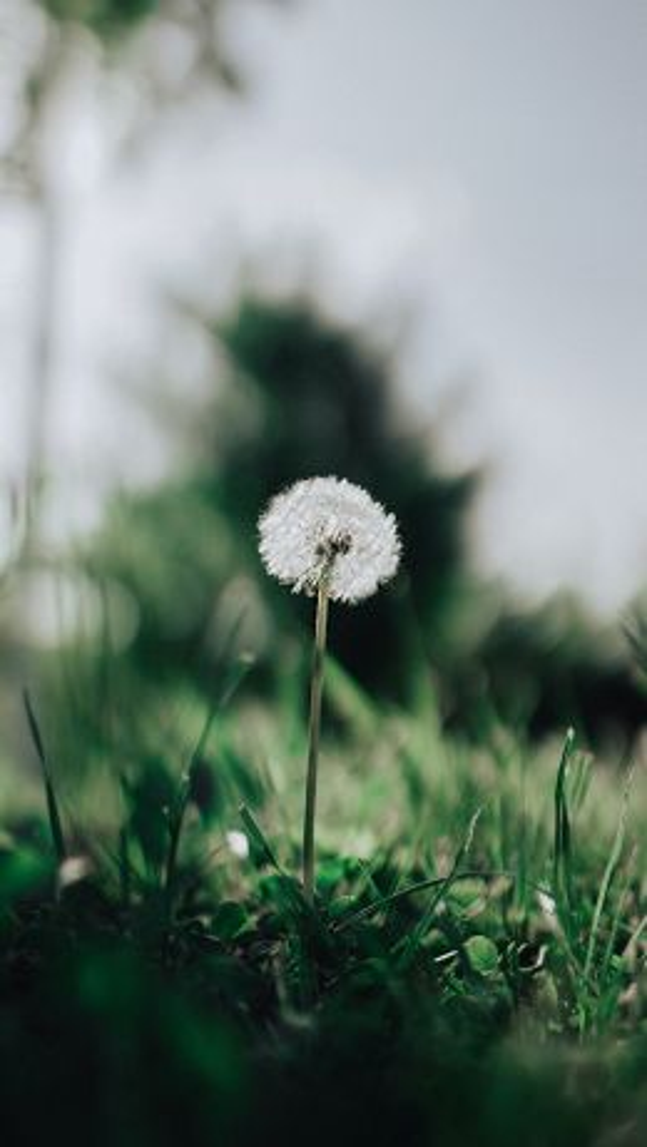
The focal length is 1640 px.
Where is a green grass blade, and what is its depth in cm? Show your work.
Position in the image: (608, 874)
Edges: (586, 979), (630, 772)
Size in the image = sqrt((630 - 586)^2 + (979 - 772)^2) = 212 px
True size ≈ 6.3 cm
Depth = focal length * true size / size in the image = 1640 * 6.3 / 212 = 48.7 cm
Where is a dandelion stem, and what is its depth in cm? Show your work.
Position in the image: (314, 732)
Edges: (307, 899), (322, 578)
Size in the image = sqrt((322 - 307)^2 + (899 - 578)^2) = 321 px
True size ≈ 10.2 cm
Depth = focal length * true size / size in the image = 1640 * 10.2 / 321 = 52.1 cm
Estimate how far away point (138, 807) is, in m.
0.535
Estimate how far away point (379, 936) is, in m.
0.514
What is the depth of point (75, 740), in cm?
51.4
